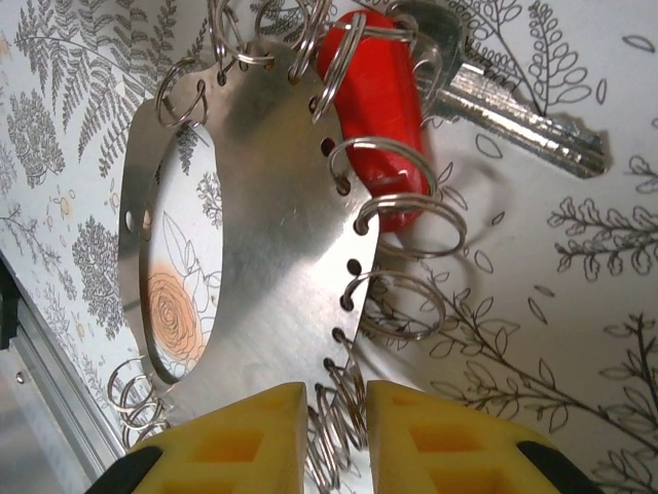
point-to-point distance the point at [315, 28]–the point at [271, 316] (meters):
0.079
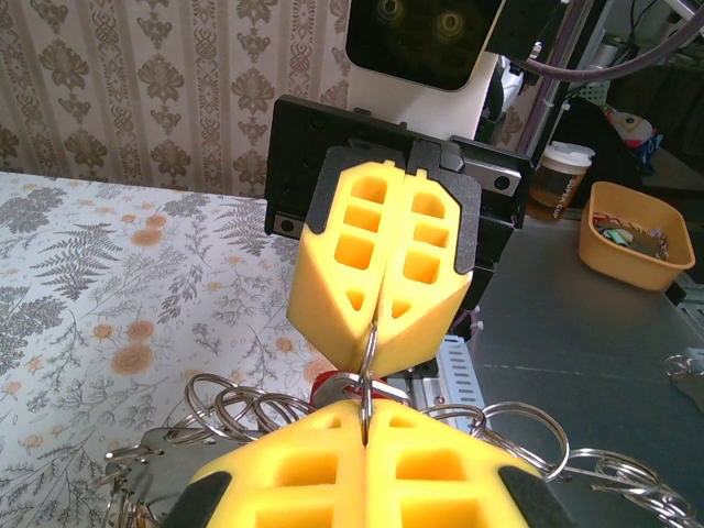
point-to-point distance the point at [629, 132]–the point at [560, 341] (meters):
0.916
